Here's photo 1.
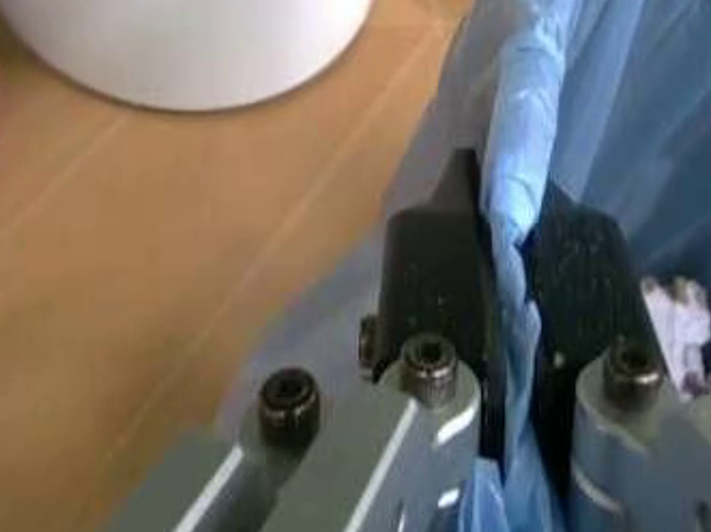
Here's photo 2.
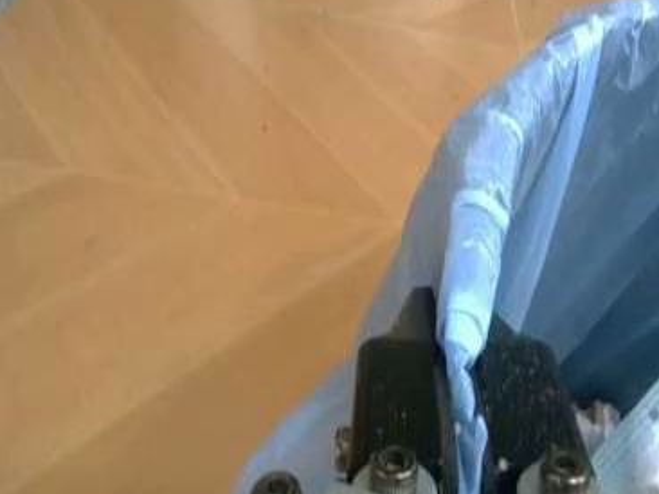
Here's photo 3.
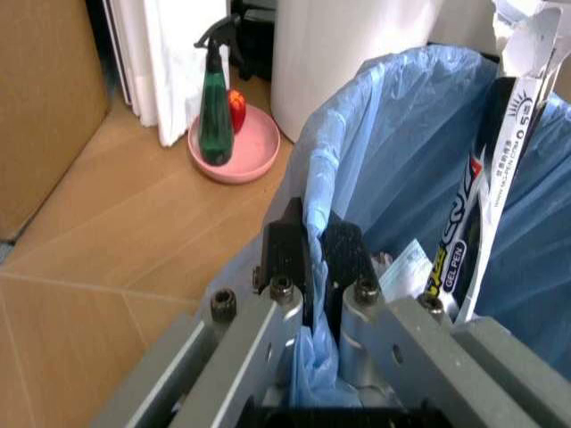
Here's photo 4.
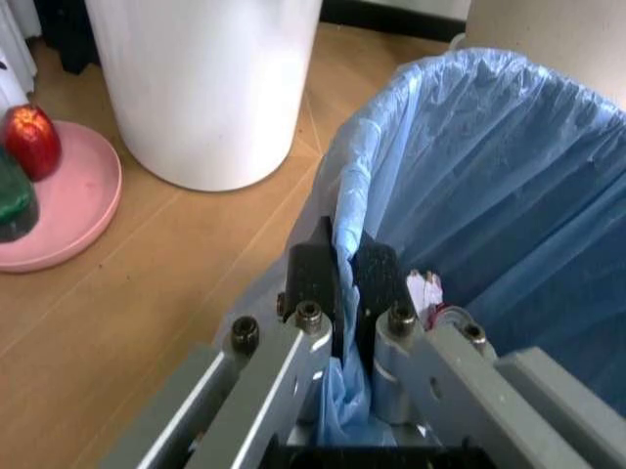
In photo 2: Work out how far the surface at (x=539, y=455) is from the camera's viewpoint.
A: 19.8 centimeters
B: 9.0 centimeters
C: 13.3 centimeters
B
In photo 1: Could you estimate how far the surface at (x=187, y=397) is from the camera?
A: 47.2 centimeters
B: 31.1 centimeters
A
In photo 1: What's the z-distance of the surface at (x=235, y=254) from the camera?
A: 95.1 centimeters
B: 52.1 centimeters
B
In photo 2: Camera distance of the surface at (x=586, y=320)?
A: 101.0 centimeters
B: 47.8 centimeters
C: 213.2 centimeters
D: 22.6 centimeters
D
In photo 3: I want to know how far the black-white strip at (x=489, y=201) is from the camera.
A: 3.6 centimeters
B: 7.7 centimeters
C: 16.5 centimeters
C
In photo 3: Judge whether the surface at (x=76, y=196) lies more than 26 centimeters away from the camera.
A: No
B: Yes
B
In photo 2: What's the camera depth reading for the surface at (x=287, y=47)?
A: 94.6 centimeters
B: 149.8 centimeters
A
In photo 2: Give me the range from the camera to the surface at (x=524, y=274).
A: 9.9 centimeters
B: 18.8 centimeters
B
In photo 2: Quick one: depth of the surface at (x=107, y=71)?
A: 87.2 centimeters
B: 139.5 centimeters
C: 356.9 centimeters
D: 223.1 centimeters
A
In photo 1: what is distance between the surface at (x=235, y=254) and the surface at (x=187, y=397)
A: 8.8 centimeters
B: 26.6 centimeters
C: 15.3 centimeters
A
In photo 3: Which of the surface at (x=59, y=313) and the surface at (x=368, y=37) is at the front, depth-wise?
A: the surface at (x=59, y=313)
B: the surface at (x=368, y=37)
A
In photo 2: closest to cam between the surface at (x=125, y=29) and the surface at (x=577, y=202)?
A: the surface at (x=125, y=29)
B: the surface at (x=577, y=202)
B
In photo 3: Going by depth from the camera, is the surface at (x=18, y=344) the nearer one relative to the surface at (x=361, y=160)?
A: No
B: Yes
A
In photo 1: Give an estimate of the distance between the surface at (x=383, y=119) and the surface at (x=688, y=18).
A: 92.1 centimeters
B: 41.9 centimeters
B
